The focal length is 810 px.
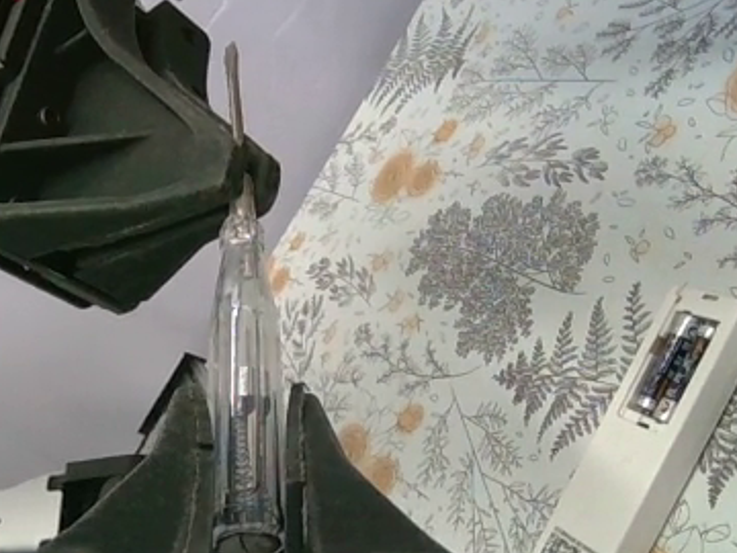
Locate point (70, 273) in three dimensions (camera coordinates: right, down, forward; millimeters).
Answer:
(-85, -1, 221)

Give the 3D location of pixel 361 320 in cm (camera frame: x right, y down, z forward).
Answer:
(-0.6, 3.1, 56.6)

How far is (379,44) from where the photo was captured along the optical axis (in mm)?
745

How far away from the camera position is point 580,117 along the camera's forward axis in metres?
0.49

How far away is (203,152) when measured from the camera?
0.18 metres

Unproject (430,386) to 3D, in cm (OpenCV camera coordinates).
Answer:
(3.5, 6.4, 47.6)

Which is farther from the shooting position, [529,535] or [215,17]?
[215,17]

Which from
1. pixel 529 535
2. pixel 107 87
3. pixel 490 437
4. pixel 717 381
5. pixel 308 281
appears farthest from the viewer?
pixel 308 281

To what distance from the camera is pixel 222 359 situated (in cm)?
13.0

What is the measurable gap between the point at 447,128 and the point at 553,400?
25.4 centimetres

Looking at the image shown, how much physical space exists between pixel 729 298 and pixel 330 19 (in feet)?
1.58

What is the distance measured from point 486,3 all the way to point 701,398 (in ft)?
1.32

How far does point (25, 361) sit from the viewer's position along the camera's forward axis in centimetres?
69.1

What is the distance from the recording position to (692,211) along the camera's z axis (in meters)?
0.39

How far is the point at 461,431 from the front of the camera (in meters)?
0.44

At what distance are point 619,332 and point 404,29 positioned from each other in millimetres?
449

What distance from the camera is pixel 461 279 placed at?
0.50 meters

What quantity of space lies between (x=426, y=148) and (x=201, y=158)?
43.7 centimetres

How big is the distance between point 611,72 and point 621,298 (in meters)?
0.15

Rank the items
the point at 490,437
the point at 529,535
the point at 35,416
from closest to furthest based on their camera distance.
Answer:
1. the point at 529,535
2. the point at 490,437
3. the point at 35,416

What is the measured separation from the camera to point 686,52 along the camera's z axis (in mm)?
444

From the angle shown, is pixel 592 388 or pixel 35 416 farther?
pixel 35 416

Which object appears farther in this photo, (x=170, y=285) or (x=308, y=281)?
(x=170, y=285)
